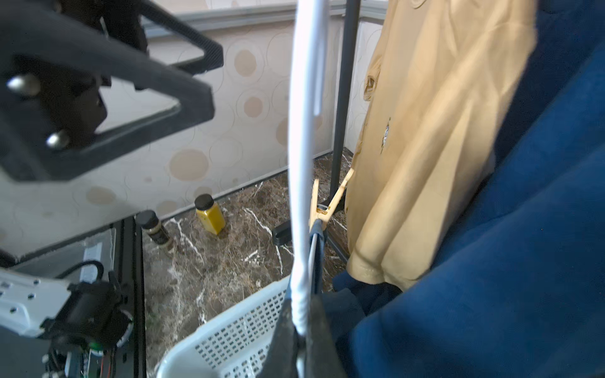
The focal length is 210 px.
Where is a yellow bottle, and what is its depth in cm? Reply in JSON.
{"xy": [209, 211], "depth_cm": 52.3}
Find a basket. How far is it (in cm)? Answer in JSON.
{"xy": [223, 351], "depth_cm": 36.5}
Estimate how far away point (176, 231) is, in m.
0.589
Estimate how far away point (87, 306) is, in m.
0.334
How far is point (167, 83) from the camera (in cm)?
9.5
